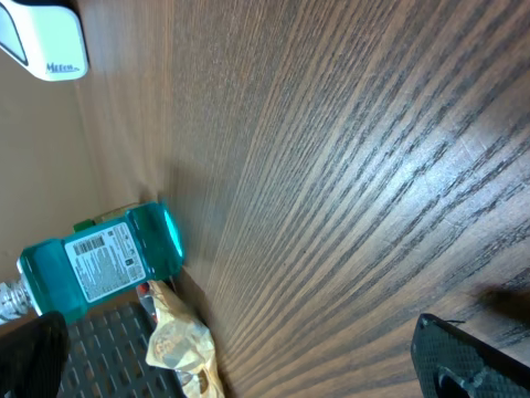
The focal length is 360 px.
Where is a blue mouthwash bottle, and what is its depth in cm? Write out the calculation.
Pixel: (78, 269)
Endpoints: (62, 239), (89, 309)
Size in pixels = sqrt((89 - 62)^2 + (309 - 239)^2) = 75 px
Actual size: about 6.7 cm
Depth = focal length * actual size / size in pixels = 360 * 6.7 / 75 = 32.2 cm
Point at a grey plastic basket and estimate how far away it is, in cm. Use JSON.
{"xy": [107, 372], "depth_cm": 56.1}
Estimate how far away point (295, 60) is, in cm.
11.9
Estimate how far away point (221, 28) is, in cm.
15.1
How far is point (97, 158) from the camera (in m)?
0.695
